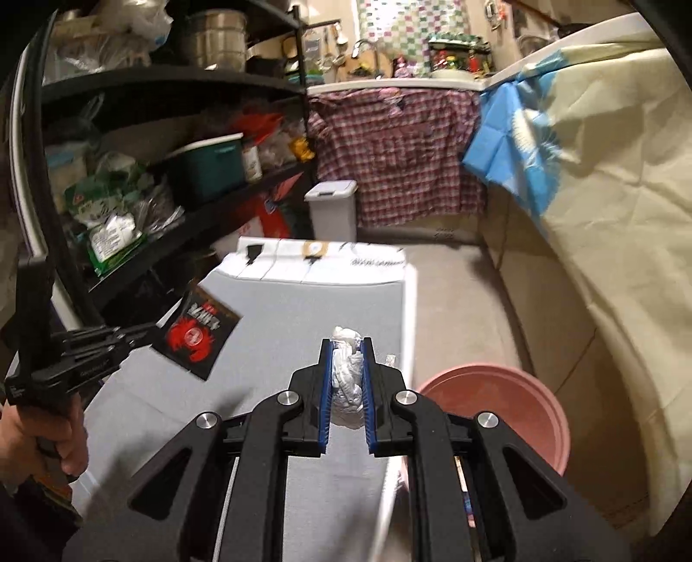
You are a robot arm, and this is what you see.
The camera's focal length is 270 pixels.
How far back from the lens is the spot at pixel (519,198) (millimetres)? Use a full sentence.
The photo places the spot at pixel (519,198) at a depth of 556 millimetres.
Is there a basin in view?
yes
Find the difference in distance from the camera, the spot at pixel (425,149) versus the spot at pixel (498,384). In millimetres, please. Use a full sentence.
Relative to the camera, the spot at pixel (425,149) is deeper than the spot at pixel (498,384) by 691 millimetres.
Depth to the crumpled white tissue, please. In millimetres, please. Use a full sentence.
Relative to the camera, the crumpled white tissue sits at a depth of 104 millimetres.
